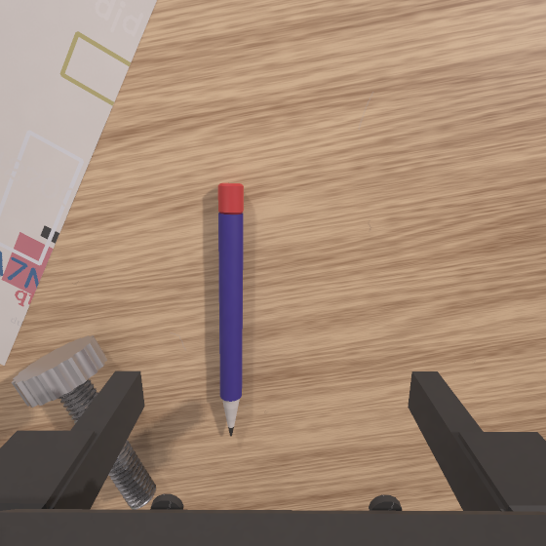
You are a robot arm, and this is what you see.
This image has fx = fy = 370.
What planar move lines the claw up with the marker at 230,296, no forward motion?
22 mm to the left and 3 mm up.

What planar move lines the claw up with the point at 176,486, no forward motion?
59 mm to the left and 120 mm down.

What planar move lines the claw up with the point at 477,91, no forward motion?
89 mm to the right and 95 mm up.

